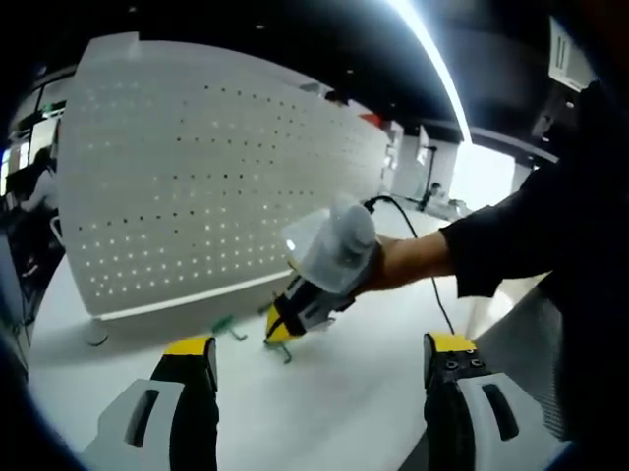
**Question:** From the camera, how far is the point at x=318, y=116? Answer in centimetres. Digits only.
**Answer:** 34.7

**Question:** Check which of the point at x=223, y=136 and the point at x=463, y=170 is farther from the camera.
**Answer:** point at x=463, y=170

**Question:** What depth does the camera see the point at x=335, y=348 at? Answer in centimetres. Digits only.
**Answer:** 27.2

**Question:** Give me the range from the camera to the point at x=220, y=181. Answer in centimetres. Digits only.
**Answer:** 27.4

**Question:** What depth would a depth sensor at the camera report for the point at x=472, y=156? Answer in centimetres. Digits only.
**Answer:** 384.7

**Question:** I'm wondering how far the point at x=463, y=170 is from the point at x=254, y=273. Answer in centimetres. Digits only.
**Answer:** 551.9

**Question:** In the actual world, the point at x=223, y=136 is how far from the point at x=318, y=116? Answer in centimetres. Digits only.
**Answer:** 18.9

